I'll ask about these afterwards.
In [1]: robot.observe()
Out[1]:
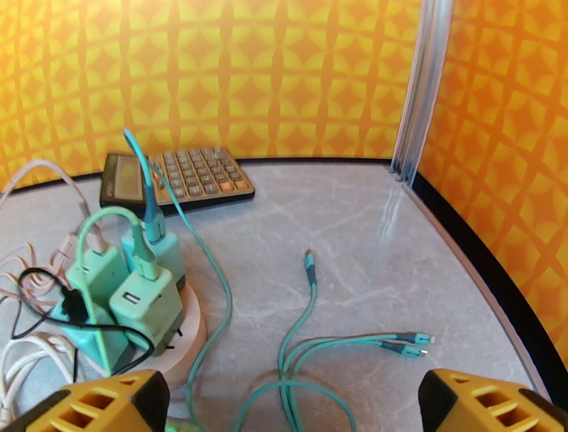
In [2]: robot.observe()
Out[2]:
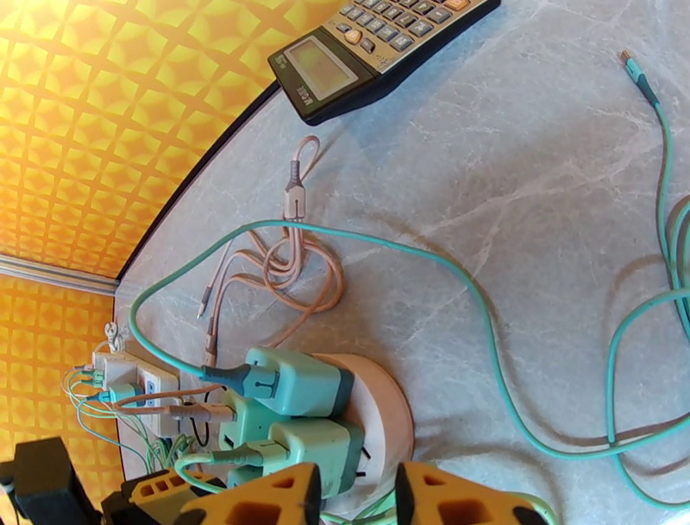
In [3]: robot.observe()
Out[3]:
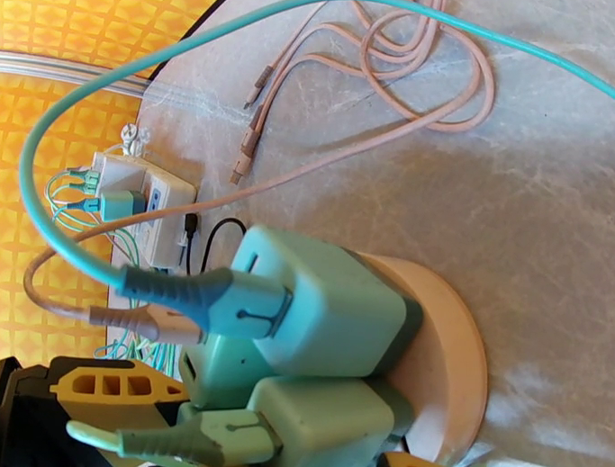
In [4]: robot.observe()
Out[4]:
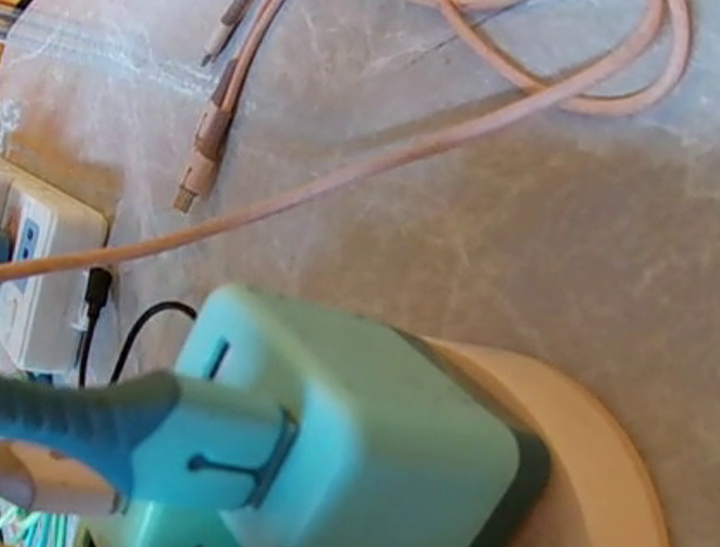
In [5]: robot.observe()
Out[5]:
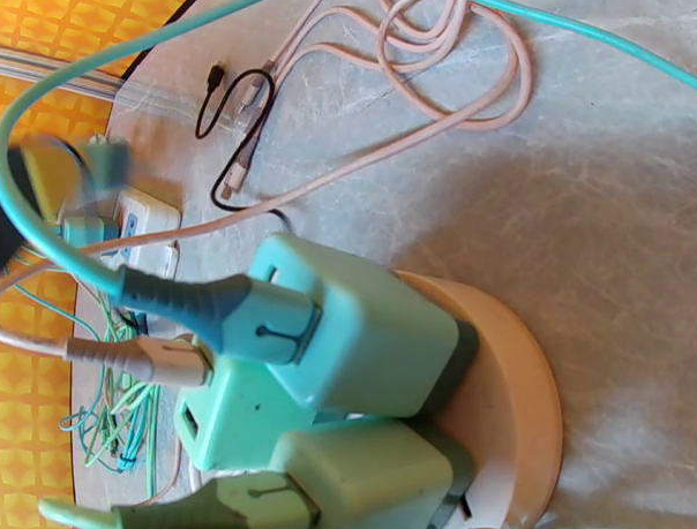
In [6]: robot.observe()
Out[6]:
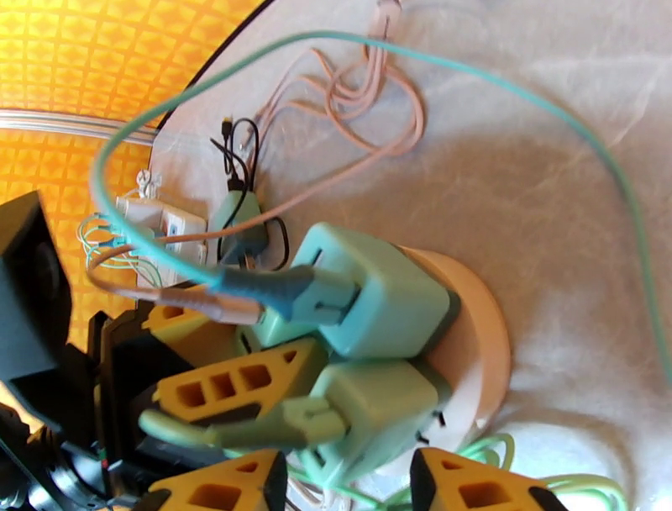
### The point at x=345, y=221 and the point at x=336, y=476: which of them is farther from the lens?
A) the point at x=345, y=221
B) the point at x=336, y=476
A

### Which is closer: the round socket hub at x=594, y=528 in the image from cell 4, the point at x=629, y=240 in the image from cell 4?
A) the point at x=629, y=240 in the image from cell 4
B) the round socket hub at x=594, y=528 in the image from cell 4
B

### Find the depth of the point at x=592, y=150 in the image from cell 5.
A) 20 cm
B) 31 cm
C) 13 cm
C

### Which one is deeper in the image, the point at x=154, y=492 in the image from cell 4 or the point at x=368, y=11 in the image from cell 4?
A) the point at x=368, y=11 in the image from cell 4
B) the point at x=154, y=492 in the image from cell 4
A

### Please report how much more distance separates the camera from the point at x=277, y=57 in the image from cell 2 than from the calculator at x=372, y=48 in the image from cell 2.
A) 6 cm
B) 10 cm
A

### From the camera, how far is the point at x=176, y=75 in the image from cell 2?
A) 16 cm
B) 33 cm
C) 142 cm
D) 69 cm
B

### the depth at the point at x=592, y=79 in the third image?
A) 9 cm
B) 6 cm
A

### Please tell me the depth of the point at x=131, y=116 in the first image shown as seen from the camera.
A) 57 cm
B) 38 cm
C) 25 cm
B

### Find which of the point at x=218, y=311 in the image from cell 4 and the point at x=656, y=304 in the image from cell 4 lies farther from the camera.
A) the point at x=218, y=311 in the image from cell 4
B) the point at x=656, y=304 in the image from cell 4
B

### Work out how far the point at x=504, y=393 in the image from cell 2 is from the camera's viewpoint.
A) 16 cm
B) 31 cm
A

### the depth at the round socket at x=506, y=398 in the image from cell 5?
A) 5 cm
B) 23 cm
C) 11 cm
C

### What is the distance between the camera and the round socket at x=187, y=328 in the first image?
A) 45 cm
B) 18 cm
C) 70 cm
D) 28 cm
B

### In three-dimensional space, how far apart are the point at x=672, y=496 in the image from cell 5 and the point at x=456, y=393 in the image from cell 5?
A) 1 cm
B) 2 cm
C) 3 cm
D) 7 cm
D

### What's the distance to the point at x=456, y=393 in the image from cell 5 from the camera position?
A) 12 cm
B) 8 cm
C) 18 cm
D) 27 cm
A

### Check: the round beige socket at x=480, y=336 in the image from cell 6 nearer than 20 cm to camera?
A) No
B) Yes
B

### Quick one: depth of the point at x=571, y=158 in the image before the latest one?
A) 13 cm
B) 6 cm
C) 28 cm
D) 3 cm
A

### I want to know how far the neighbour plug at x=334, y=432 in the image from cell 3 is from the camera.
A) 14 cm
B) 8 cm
B

